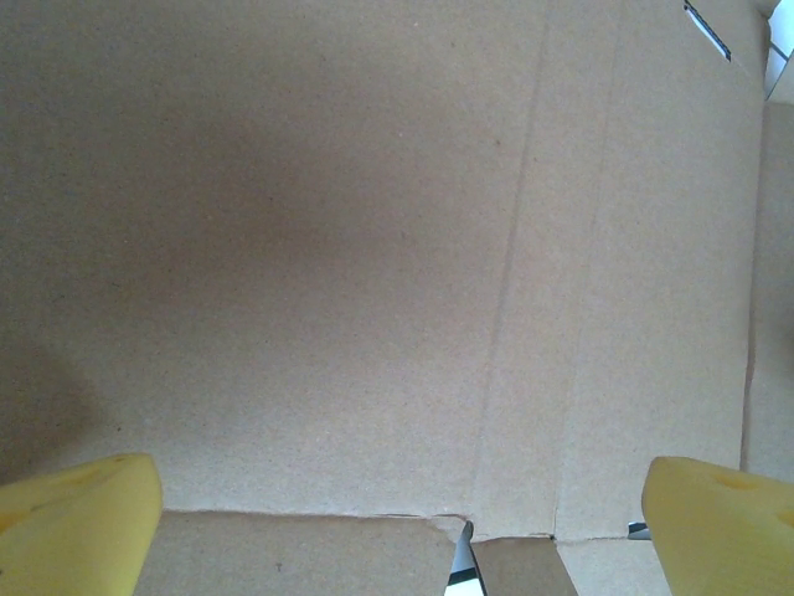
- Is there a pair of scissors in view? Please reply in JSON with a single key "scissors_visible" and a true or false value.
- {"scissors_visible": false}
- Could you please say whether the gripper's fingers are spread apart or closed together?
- Spread apart
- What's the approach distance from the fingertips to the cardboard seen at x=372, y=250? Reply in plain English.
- Around 7.4 cm forward.
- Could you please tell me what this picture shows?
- A close view of plain brown cardboard with creases and cut edges, with two yellow gripper fingers reaching in at the bottom corners.
